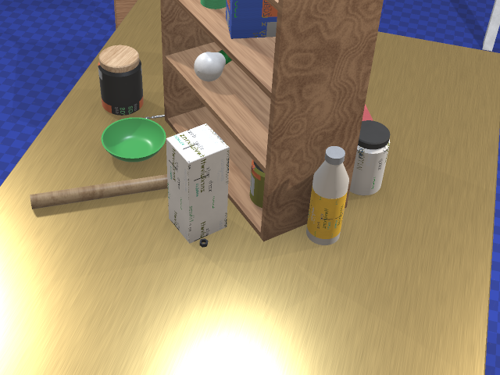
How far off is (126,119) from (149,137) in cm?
5.6

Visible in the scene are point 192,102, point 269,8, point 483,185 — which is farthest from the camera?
point 192,102

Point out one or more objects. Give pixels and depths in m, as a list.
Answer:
- hammer (98,191): 1.368 m
- bowl (133,139): 1.500 m

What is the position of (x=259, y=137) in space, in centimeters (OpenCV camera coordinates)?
(1.6, -8.1, 128.6)

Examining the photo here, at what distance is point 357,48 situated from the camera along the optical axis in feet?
3.78

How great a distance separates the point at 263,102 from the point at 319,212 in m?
0.21

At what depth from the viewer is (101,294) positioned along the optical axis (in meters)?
1.23

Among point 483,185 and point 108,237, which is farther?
point 483,185

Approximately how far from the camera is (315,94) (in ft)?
3.83

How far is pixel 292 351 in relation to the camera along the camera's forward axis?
1.17 meters

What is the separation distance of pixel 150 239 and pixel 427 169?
531mm

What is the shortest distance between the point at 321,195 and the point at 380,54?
0.61m

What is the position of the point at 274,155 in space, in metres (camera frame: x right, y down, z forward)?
(0.037, -0.049, 1.204)

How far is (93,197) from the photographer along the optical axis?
1.37m

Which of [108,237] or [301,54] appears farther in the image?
[108,237]

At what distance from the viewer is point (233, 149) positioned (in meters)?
1.48

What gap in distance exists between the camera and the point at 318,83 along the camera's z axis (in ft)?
3.79

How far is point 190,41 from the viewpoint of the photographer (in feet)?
4.76
